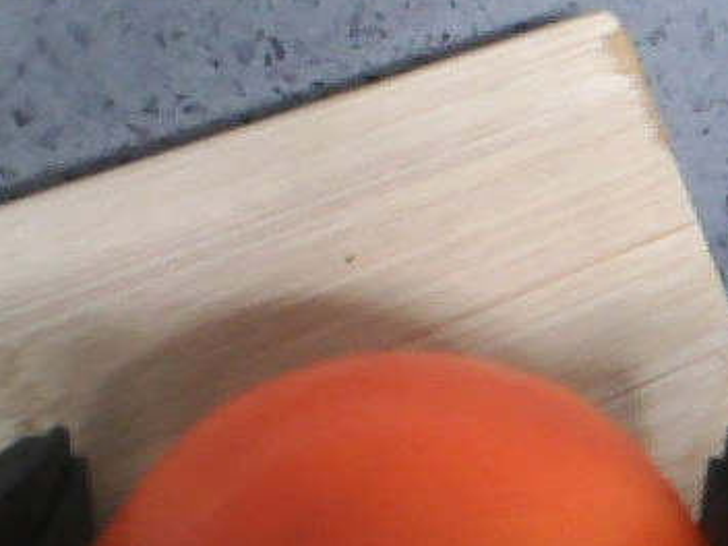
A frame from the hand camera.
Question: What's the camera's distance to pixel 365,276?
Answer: 139 millimeters.

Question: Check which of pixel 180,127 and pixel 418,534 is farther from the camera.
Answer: Pixel 180,127.

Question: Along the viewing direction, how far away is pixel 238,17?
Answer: 153 millimeters.

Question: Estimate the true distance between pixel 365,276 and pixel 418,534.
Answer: 58 millimeters.

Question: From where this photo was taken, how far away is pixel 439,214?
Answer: 141 millimeters.

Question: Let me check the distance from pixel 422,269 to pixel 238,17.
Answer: 48 millimeters.

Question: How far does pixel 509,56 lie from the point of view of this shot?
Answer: 144 millimeters.

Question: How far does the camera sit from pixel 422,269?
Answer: 140 millimeters.

